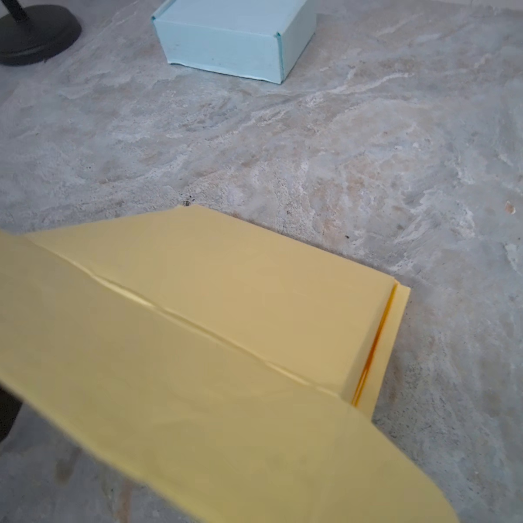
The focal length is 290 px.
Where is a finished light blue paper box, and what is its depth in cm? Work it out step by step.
Location: (246, 38)
Edges: (160, 41), (308, 41)
Size in pixels = 308 − 160 = 148 px
True size ≈ 16.6 cm
Depth = focal length × true size ÷ size in pixels = 290 × 16.6 ÷ 148 = 32.5 cm
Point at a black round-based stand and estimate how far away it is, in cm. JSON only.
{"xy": [37, 31], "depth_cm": 37.6}
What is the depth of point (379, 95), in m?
0.303
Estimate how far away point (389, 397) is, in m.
0.176
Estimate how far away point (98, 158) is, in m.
0.288
